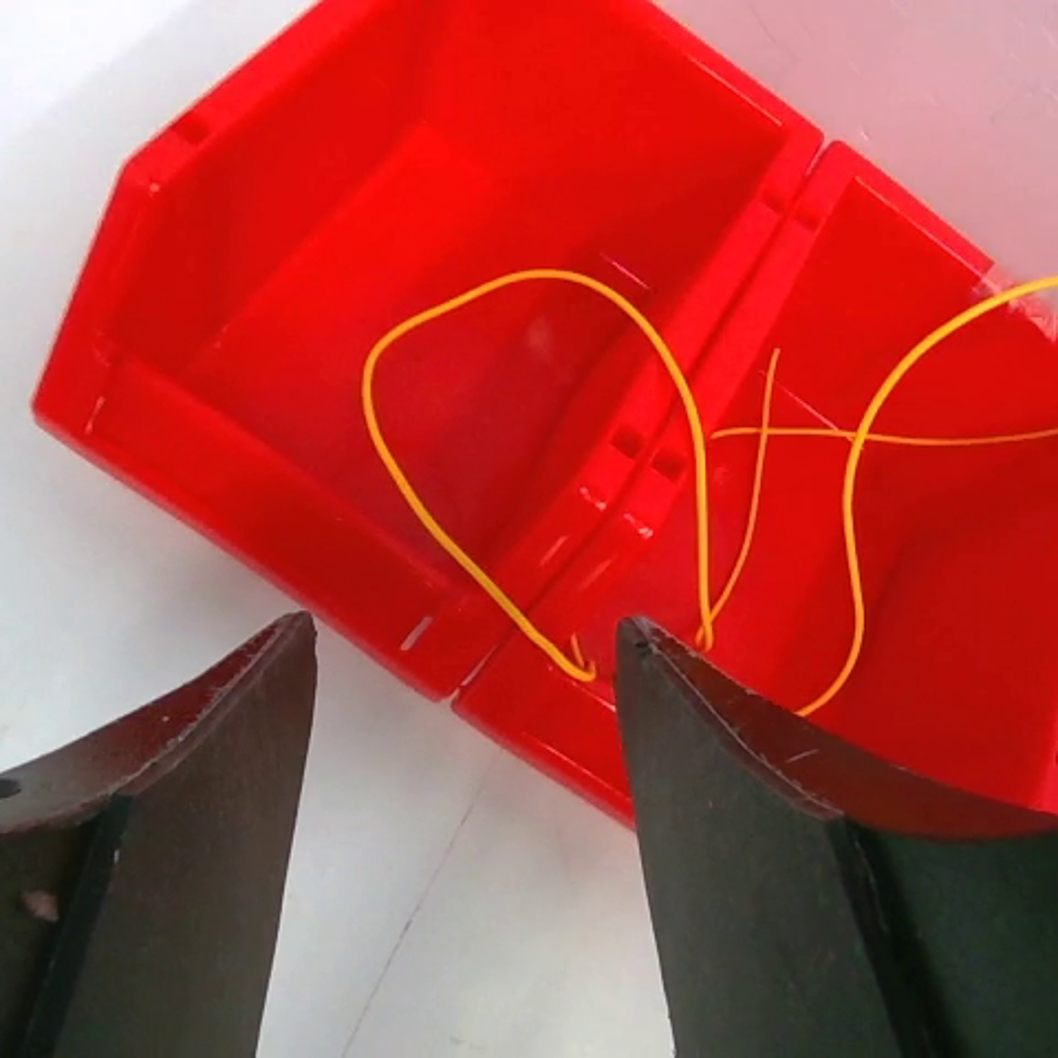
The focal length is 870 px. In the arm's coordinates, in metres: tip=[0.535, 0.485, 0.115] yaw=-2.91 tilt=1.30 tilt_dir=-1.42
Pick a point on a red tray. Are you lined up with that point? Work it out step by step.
Red tray: pixel (228, 441)
Spot straight below the gripper: (376, 724)
Offset right in the picture ≈ -0.044 m
Offset up in the picture ≈ 0.054 m
Picture right, in the arm's axes = (cos(yaw), sin(yaw)) = (cos(-2.91), sin(-2.91)) = (-0.973, -0.230)
Picture up, in the arm's axes = (-sin(yaw), cos(yaw)) = (0.230, -0.973)
Move = offset right · picture right + offset up · picture up = -0.044 · (-0.973, -0.230) + 0.054 · (0.230, -0.973) = (0.055, -0.042) m
Target = tip + move = (0.535, 0.485) + (0.055, -0.042) = (0.590, 0.443) m
Length of the move = √(0.055² + (-0.042)²) = 0.069 m
Lined up (within 0.02 m)? 0.069 ≥ 0.02, so no
